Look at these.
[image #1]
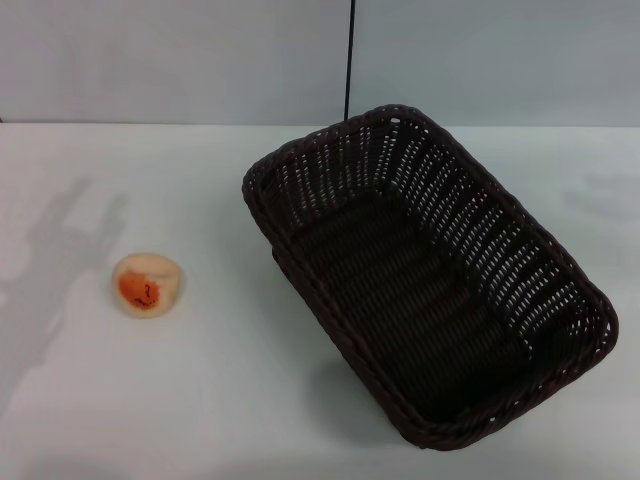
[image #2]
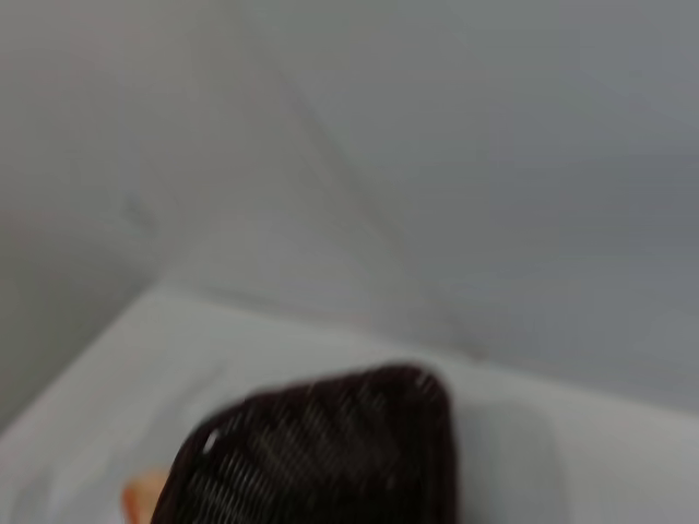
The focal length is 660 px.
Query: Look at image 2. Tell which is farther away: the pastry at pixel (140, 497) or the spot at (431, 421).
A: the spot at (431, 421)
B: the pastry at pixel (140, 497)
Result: B: the pastry at pixel (140, 497)
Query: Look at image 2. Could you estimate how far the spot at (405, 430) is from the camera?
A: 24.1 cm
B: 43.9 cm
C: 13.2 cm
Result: B: 43.9 cm
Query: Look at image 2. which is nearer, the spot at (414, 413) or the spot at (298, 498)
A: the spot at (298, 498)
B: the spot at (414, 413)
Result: B: the spot at (414, 413)
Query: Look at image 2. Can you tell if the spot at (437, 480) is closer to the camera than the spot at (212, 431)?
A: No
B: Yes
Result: B: Yes
